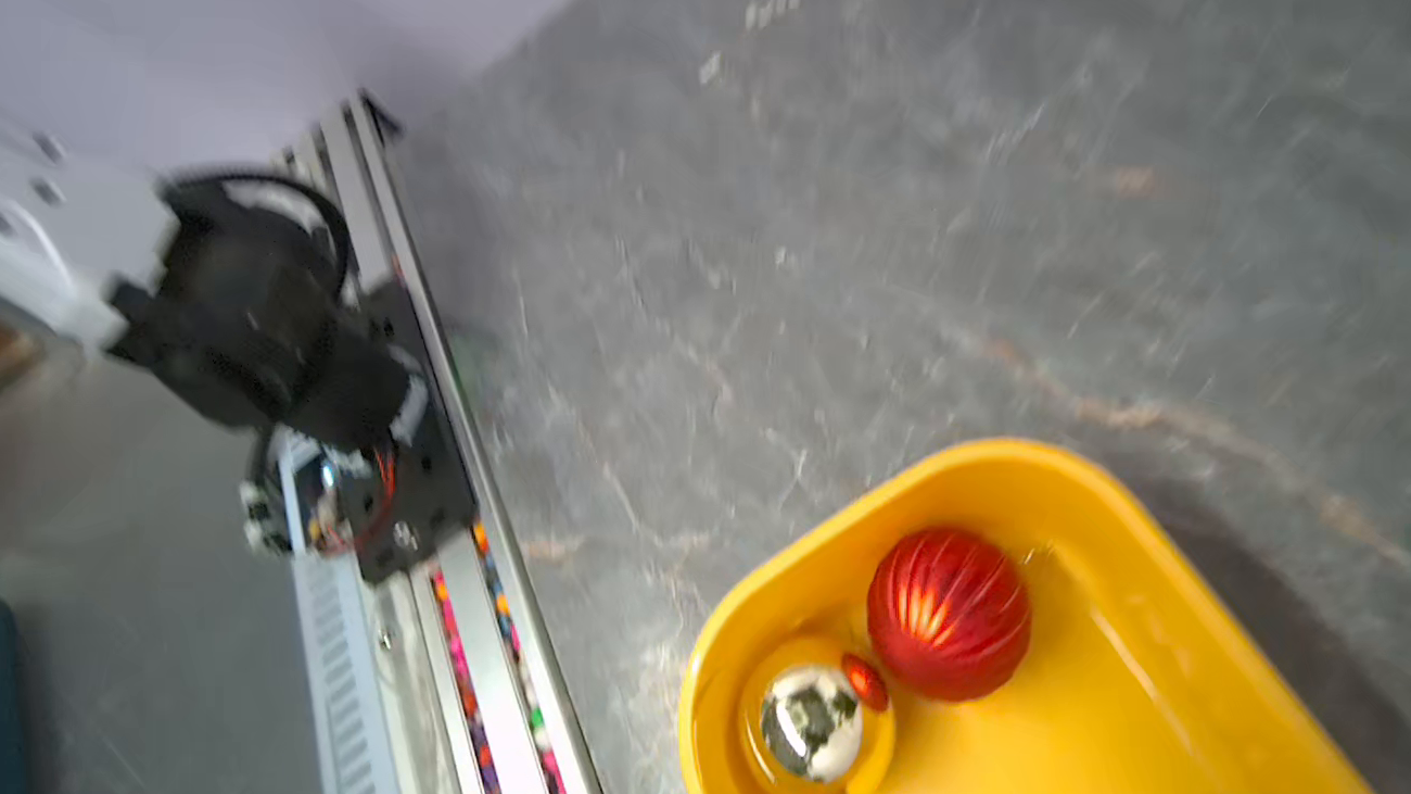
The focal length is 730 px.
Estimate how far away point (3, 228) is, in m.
0.27
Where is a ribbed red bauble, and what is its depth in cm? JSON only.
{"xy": [948, 616], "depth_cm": 24.3}
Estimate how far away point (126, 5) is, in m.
0.49
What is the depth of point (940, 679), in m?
0.24
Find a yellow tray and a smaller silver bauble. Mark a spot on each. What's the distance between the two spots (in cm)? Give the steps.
Yellow tray: pixel (1195, 779), depth ≈ 24.7 cm
Smaller silver bauble: pixel (812, 722), depth ≈ 24.9 cm
Gap in the image plane ≈ 13.0 cm
Depth gap = 24.9 - 24.7 = 0.2 cm
Total distance = √(gap in the image plane² + depth gap²) = √(13.0² + 0.2²) = 13.0 cm
